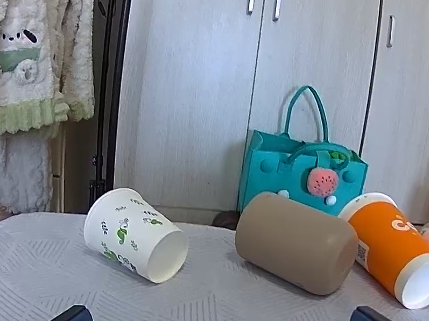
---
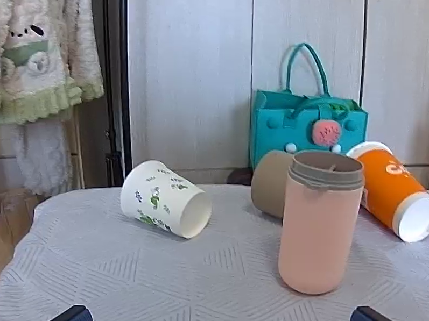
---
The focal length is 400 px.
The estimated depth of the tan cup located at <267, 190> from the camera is 17.6 inches.
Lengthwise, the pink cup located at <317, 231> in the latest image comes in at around 4.9 inches.
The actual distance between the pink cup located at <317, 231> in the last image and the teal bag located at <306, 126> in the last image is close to 27.5 inches.
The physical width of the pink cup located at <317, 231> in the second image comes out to 2.4 inches.
